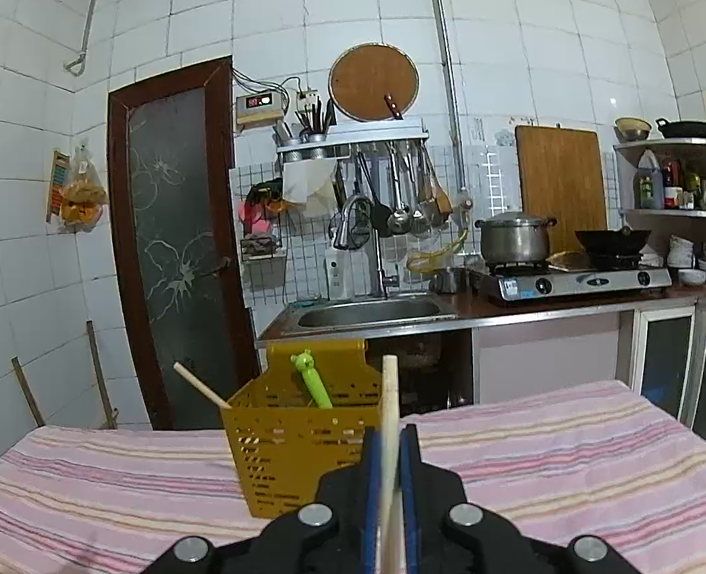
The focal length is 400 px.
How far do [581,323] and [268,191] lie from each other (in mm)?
1217

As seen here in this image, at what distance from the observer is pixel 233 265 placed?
168.0 cm

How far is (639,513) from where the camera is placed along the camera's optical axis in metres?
0.25

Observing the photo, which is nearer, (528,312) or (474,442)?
(474,442)

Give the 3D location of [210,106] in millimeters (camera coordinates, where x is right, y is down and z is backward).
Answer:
(-636, -802, -1584)

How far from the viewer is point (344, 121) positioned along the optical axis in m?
1.57

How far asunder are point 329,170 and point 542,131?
0.95 metres

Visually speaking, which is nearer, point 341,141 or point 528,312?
point 528,312

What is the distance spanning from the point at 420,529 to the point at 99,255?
6.710 ft

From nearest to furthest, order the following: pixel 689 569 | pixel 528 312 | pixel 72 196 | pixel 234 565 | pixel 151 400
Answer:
1. pixel 234 565
2. pixel 689 569
3. pixel 528 312
4. pixel 72 196
5. pixel 151 400

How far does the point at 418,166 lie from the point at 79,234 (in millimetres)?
1622

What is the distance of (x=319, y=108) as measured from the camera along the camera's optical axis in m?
1.55

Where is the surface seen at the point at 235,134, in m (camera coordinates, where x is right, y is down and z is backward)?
(-0.508, -0.655, -1.597)

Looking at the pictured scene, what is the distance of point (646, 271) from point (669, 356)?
325mm

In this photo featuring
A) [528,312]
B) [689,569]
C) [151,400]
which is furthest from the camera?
[151,400]

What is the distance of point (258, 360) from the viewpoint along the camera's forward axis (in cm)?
173.5

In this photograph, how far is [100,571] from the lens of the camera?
26.1 cm

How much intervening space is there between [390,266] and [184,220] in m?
0.92

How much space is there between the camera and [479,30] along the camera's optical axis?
1522mm

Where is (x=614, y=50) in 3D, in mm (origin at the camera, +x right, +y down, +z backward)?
(1297, -1282, -1506)

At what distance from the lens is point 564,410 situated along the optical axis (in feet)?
1.55

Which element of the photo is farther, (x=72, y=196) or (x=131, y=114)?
(x=131, y=114)

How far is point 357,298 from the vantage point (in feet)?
5.16
